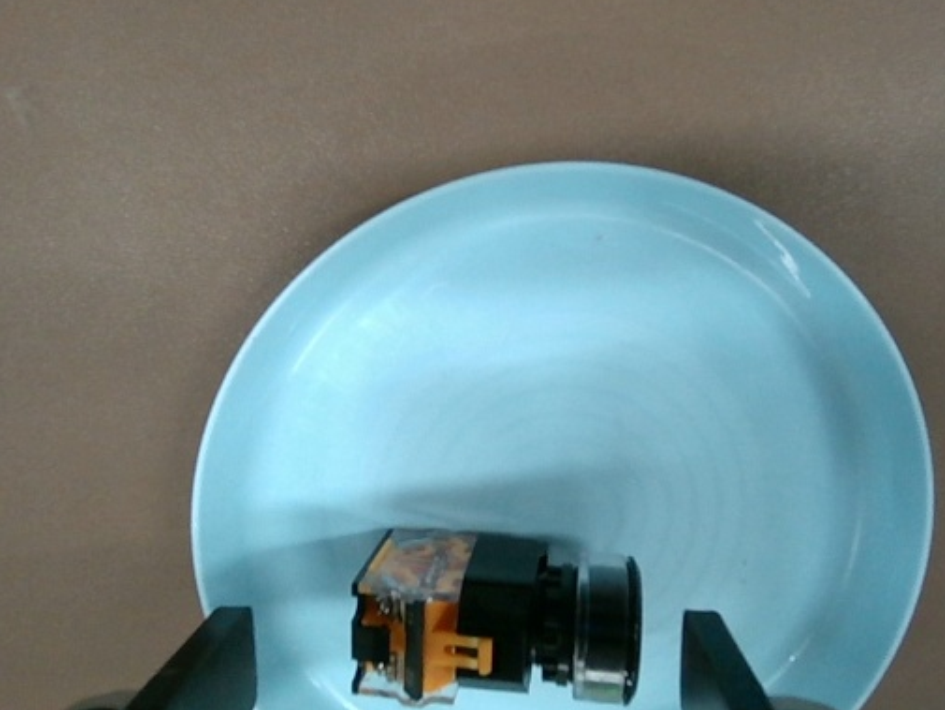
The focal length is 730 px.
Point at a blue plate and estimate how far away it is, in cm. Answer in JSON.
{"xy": [579, 356], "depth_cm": 18.7}
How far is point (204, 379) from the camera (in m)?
0.188
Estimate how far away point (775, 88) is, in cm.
18.1
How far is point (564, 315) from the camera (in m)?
0.185
